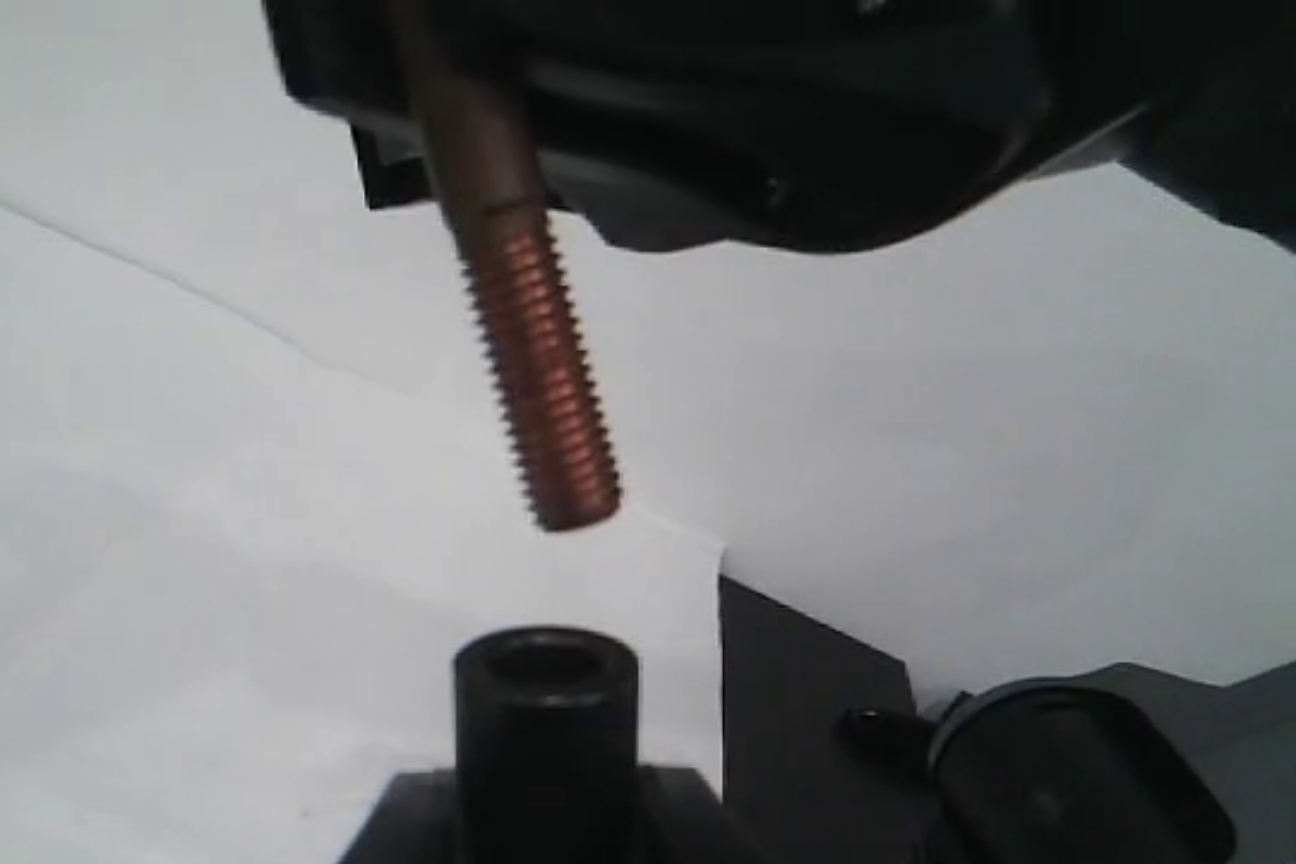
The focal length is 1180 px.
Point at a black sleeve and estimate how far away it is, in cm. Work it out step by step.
Pixel: (550, 718)
Edges: (462, 822), (634, 822)
Span in pixels = 634 − 462 = 172 px
Physical span ≈ 1.6 cm
Depth = focal length × physical span ÷ span in pixels = 1180 × 1.6 ÷ 172 = 11.0 cm
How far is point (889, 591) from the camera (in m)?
0.707
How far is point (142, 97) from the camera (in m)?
0.635
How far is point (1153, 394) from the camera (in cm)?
62.0
